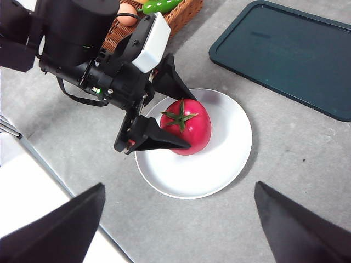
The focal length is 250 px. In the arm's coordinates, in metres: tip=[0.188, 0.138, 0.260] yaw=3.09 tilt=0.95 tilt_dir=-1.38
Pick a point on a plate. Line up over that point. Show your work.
Plate: pixel (230, 147)
Spot straight below the gripper: (236, 245)
Error right in the image ≈ 0.006 m (measured parallel to the ground, though from here the point appears left of the landing spot)
Error up in the image ≈ 0.131 m
Image right, in the arm's axes = (cos(yaw), sin(yaw)) = (cos(3.09), sin(3.09)) = (-0.999, 0.052)
Image up, in the arm's axes = (-sin(yaw), cos(yaw)) = (-0.052, -0.999)
Move = error right × image right + error up × image up = 0.006 × (-0.999, 0.052) + 0.131 × (-0.052, -0.999) = (-0.013, -0.131) m
New position = tip + move = (0.188, 0.138) + (-0.013, -0.131) = (0.175, 0.007) m
Distance to move = √((-0.013)² + (-0.131)²) = 0.132 m
Lined up already (within 0.02 m)? 0.132 ≥ 0.02, so no
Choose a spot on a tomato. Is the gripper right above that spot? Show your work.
Tomato: pixel (189, 128)
Spot straight below the gripper: (236, 245)
Error right in the image ≈ -0.037 m
Error up in the image ≈ 0.132 m
Image right, in the arm's axes = (cos(yaw), sin(yaw)) = (cos(3.09), sin(3.09)) = (-0.999, 0.052)
Image up, in the arm's axes = (-sin(yaw), cos(yaw)) = (-0.052, -0.999)
Move = error right × image right + error up × image up = -0.037 × (-0.999, 0.052) + 0.132 × (-0.052, -0.999) = (0.030, -0.134) m
New position = tip + move = (0.188, 0.138) + (0.030, -0.134) = (0.218, 0.004) m
Distance to move = √(0.030² + (-0.134)²) = 0.137 m
Lined up (within 0.02 m)? 0.137 ≥ 0.02, so no
